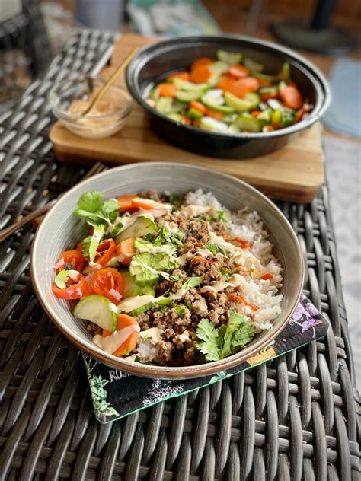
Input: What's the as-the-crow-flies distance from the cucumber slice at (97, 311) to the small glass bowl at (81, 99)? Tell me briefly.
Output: Roughly 29.2 centimetres in a straight line.
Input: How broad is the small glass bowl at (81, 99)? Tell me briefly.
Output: 8.1 centimetres wide.
